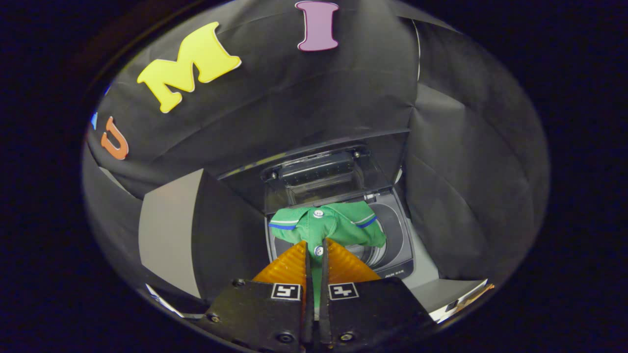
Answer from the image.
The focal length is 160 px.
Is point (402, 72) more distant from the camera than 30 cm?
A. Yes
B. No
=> A.
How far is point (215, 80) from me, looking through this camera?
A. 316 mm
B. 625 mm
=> A.
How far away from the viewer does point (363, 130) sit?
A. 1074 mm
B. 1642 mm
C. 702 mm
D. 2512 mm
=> C.
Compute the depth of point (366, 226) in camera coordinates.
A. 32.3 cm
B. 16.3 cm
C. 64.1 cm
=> B.
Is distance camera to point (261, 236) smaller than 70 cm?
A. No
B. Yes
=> B.
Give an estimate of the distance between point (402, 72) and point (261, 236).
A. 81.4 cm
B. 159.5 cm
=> A.
